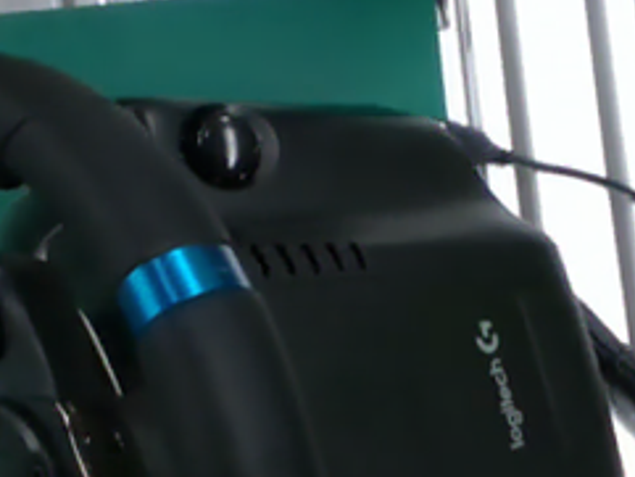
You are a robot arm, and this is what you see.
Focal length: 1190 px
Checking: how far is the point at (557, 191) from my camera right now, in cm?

About 52.5 cm.

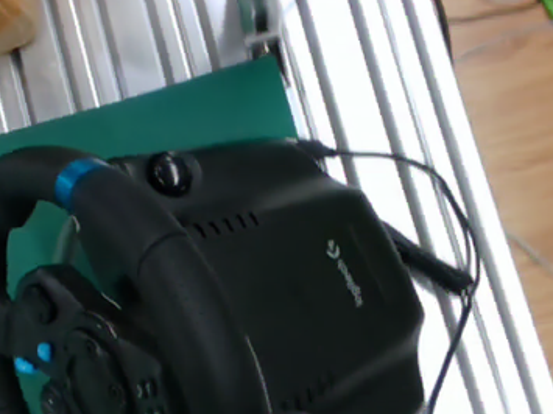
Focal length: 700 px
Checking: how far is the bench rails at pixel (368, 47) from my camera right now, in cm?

About 57.3 cm.

